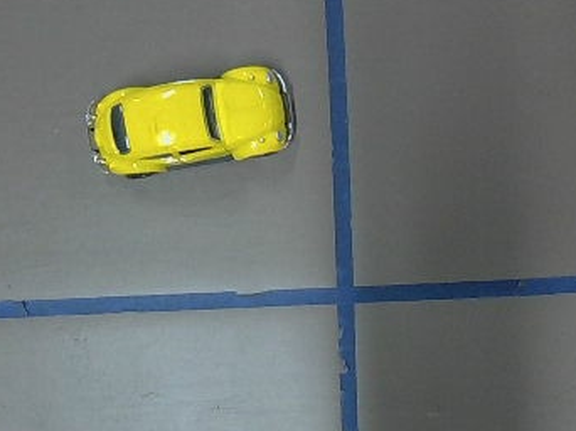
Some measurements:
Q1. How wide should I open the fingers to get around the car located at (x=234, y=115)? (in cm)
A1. 4.2

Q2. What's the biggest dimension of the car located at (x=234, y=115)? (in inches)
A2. 4.4

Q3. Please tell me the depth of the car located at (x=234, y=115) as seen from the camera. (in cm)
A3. 41.3

